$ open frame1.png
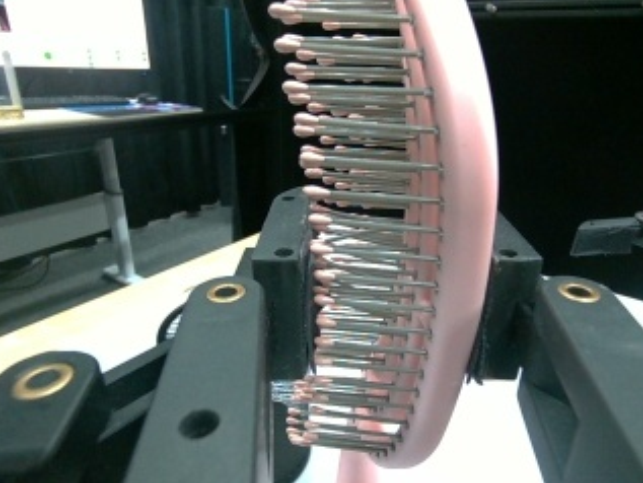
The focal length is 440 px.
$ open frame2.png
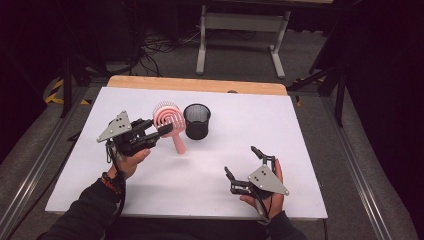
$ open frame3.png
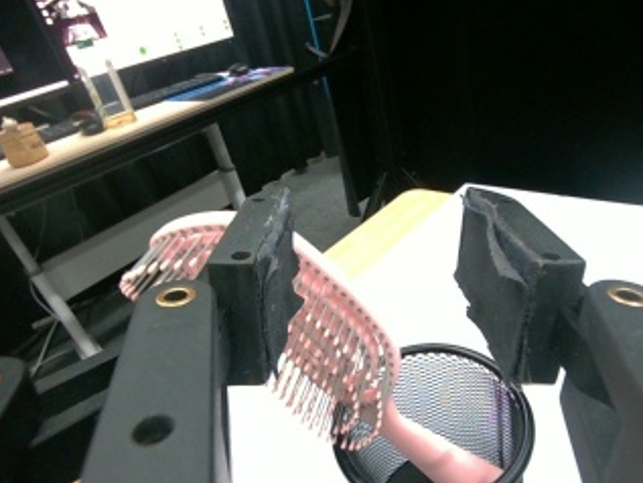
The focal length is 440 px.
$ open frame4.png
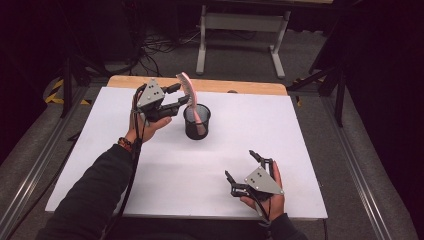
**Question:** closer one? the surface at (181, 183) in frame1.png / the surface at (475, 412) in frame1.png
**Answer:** the surface at (475, 412) in frame1.png

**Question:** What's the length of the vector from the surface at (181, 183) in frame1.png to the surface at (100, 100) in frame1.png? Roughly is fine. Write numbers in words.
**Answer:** forty-two inches

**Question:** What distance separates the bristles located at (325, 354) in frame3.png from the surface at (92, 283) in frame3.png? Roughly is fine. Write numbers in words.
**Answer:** sixty-five inches

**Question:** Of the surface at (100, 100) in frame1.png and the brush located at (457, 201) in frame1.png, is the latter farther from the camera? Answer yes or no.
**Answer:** no

